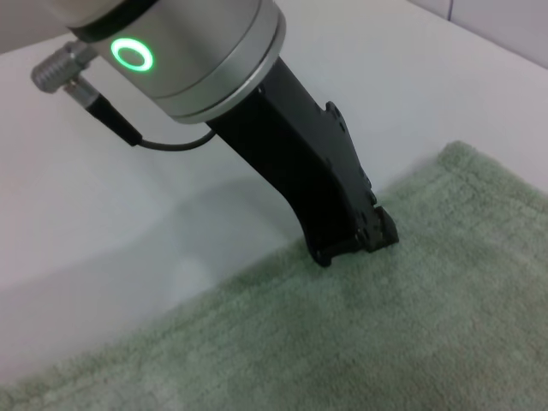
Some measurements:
Input: Tell me the distance between the camera and the point at (262, 275). (Unit: cm) Leave out the unit.
Output: 28.7
Input: Depth reading at the point at (19, 84) in cm? Leave out the unit.
Output: 45.6
Input: Using depth, how far is the point at (262, 275) from the point at (241, 199) in cm? Leave out the unit.
Output: 6.8
Input: Which is closest to the camera between the point at (269, 125) and the point at (139, 38)?
Output: point at (139, 38)
Input: Out of the point at (267, 145) and the point at (241, 199), which is closer in?
Output: point at (267, 145)
Input: Is the point at (223, 223) out past 10 centimetres from the camera? True or false?
Output: true
